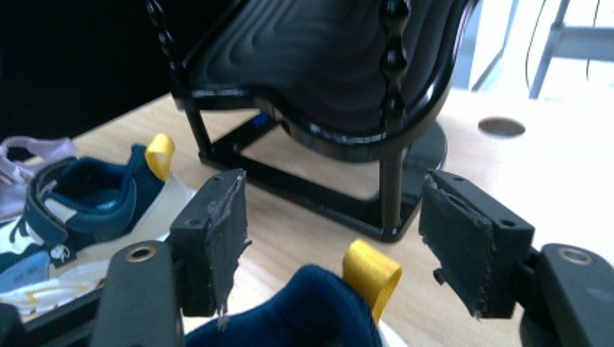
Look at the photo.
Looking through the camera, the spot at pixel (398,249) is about 10 inches away.
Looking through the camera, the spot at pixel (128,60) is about 41 inches away.
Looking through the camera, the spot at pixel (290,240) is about 11 inches away.
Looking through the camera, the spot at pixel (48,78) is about 35 inches away.
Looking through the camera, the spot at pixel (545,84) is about 57 inches away.
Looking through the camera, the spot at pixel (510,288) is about 3 inches away.
